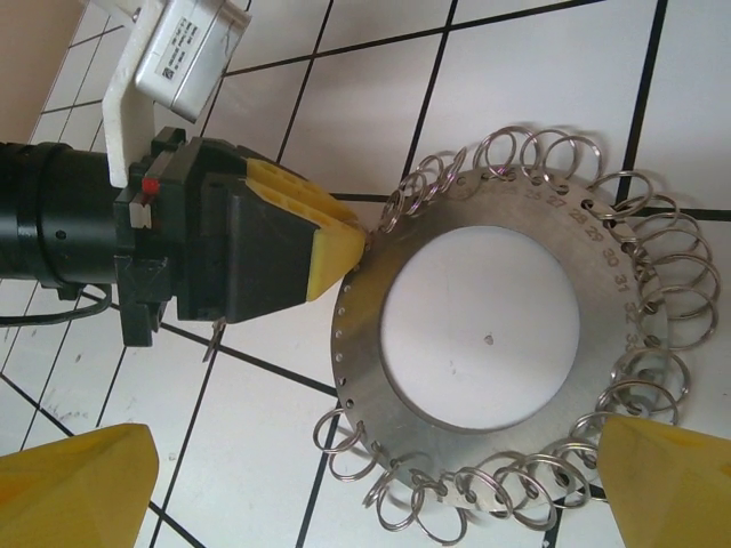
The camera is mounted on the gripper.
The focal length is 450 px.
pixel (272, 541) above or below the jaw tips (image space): below
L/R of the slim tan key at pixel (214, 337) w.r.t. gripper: left
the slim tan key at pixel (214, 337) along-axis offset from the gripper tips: 16.2 cm
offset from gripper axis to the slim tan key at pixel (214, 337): 9.5 cm left, 8.2 cm down
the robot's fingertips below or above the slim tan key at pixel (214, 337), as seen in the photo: below
